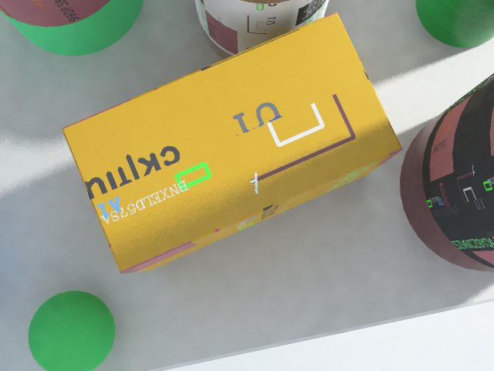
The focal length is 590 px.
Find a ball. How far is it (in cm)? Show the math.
Location: (72, 332)
Edges: (28, 330), (114, 330)
Span in the image = 114 - 28 = 86 px
Physical span ~ 3.8 cm
Depth = focal length * physical span / span in the image = 590 * 3.8 / 86 = 26.1 cm
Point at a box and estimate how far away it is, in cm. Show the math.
Location: (231, 144)
Edges: (93, 204), (372, 86)
Span in the image = sqrt((372 - 93)**2 + (204 - 86)**2) = 303 px
Physical span ~ 12.2 cm
Depth = focal length * physical span / span in the image = 590 * 12.2 / 303 = 23.8 cm
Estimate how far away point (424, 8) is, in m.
0.307
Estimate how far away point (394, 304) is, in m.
0.300
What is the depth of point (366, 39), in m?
0.318
